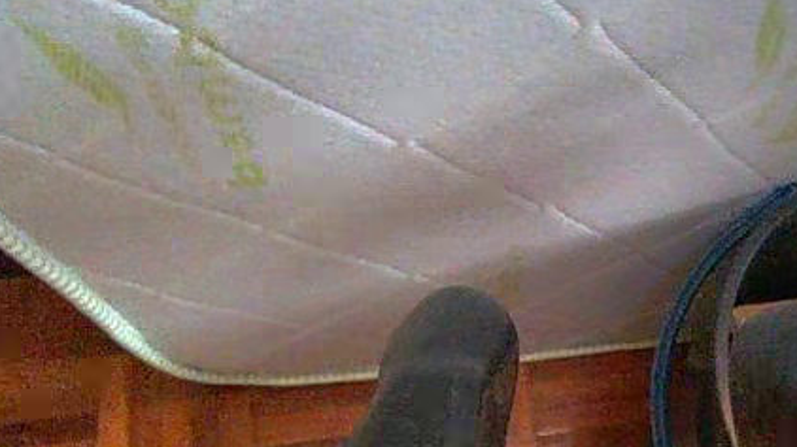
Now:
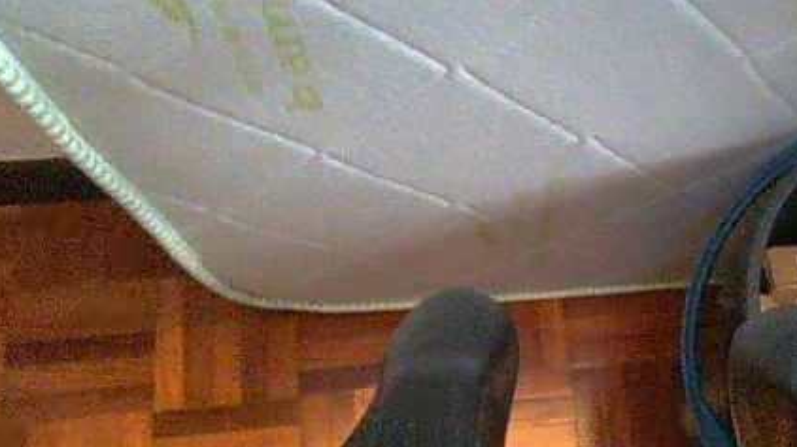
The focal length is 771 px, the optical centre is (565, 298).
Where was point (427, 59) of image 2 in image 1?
[377, 134]
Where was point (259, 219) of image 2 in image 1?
[205, 297]
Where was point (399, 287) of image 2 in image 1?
[358, 358]
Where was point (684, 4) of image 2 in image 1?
[639, 74]
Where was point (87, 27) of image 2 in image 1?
[10, 110]
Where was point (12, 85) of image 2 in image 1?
out of view
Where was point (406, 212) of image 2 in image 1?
[361, 284]
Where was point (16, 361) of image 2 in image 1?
out of view
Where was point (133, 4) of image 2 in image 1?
[58, 87]
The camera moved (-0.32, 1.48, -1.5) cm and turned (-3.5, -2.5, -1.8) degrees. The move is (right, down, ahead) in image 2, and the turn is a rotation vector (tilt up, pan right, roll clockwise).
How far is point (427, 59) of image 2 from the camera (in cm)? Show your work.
In image 1: (377, 134)
Lens distortion: small
Without the rotation = (377, 134) rotated by (3.5, 2.5, 1.8) degrees = (416, 81)
Shift in y = 81 - 59 = 22 px
Pixels from centre = 81 - 298 = -217 px
Depth = (focal length * move down - pixels from centre * move ahead) / shift = (771 * 1.48 - (-217) * (-1.5)) / 22 = (1141.08 - 325.5) / 22 = 815.58 / 22 = 37.1 cm
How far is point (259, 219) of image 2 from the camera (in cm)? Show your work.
In image 1: (205, 297)
Lens distortion: small
Without the rotation = (205, 297) rotated by (3.5, 2.5, 1.8) degrees = (245, 240)
Shift in y = 240 - 219 = 21 px
Pixels from centre = 240 - 298 = -58 px
Depth = (focal length * move down - pixels from centre * move ahead) / shift = (771 * 1.48 - (-58) * (-1.5)) / 21 = (1141.08 - 87) / 21 = 1054.08 / 21 = 50.2 cm
